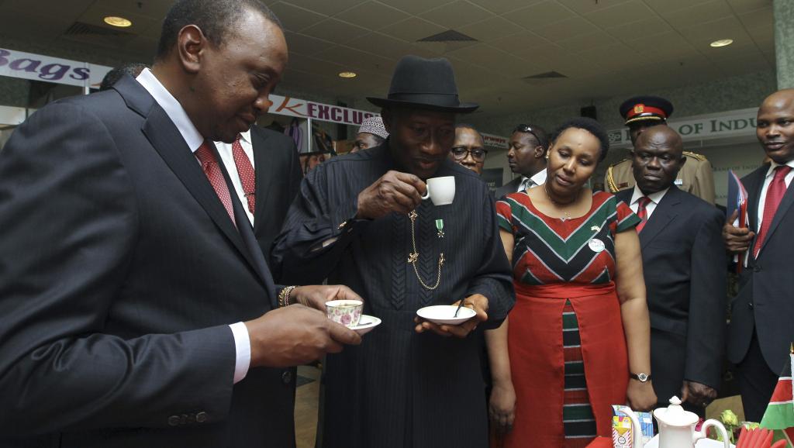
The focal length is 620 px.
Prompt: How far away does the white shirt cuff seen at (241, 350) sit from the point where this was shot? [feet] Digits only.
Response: 3.4

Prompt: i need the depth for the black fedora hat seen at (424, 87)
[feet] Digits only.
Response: 5.3

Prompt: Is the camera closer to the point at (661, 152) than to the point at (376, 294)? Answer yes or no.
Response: No.

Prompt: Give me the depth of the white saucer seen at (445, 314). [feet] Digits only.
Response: 4.9

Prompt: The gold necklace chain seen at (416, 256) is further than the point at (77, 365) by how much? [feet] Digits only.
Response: 2.4

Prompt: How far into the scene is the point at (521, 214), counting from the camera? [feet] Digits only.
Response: 6.9

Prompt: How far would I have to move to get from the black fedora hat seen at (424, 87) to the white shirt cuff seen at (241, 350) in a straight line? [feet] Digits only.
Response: 2.9

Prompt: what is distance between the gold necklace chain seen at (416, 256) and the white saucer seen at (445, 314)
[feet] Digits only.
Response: 0.7

